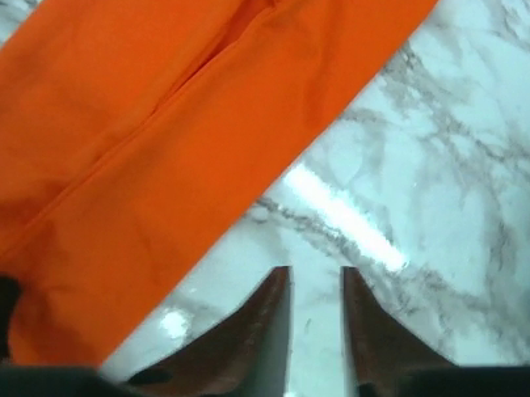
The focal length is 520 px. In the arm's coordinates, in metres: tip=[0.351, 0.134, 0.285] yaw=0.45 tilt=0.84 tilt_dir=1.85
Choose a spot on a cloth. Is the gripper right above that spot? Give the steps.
Cloth: at (221, 24)
Where the gripper would land: (267, 219)
Error right in the image ≈ -0.033 m
Error up in the image ≈ 0.148 m
Image right, in the arm's axes = (cos(yaw), sin(yaw)) = (cos(0.45), sin(0.45)) = (0.900, 0.435)
Image up, in the arm's axes = (-sin(yaw), cos(yaw)) = (-0.435, 0.900)
Move = error right * image right + error up * image up = -0.033 * (0.900, 0.435) + 0.148 * (-0.435, 0.900) = (-0.094, 0.119) m
New position = tip + move = (0.351, 0.134) + (-0.094, 0.119) = (0.257, 0.253) m
Length of the move = sqrt((-0.094)^2 + 0.119^2) = 0.152 m
Lined up (within 0.02 m)? 0.152 >= 0.02, so no
